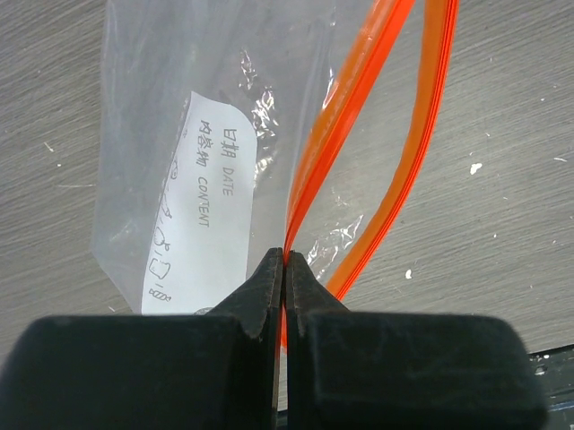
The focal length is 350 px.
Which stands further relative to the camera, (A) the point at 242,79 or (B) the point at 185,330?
(A) the point at 242,79

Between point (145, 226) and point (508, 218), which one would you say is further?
point (145, 226)

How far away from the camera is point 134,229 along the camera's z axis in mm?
329

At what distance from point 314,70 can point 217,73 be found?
0.078 m

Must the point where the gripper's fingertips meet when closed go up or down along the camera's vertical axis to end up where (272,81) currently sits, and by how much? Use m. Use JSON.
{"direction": "up", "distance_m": 0.125}

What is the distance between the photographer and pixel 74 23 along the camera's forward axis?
280 mm

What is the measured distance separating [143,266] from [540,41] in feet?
1.237

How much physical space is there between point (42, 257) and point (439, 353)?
0.407 m

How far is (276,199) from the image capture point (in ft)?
1.011

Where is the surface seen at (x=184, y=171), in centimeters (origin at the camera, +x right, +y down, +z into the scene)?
(-8.2, -3.6, 28.0)

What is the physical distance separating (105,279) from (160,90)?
0.193m

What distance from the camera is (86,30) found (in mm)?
281

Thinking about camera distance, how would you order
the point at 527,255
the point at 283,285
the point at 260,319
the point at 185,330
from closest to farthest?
1. the point at 185,330
2. the point at 260,319
3. the point at 283,285
4. the point at 527,255

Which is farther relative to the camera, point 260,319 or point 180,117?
point 180,117

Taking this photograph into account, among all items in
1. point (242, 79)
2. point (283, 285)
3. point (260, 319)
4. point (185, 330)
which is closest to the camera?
point (185, 330)

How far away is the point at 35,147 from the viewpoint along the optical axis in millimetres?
314

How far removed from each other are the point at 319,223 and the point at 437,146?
115mm

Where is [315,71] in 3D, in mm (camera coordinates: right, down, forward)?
(22, -115, 277)

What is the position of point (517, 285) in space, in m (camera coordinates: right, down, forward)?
(0.205, 0.061, 0.310)

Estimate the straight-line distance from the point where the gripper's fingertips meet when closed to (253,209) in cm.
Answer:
16.6

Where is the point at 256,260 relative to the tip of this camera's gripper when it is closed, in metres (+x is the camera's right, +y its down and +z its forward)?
(-0.026, 0.023, 0.170)

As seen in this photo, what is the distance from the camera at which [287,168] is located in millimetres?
301

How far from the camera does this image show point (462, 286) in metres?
0.315

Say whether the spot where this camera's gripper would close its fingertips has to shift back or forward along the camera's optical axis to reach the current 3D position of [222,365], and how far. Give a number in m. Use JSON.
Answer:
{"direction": "back", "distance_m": 0.114}

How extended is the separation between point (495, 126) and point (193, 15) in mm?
252

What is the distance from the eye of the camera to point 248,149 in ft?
0.960

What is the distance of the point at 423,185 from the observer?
29.3 centimetres
